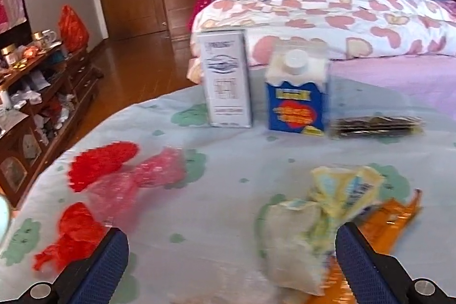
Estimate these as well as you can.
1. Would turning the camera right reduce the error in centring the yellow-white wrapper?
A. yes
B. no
A.
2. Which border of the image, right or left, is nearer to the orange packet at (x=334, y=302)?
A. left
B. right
B.
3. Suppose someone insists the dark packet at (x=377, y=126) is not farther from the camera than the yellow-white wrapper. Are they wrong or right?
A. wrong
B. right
A.
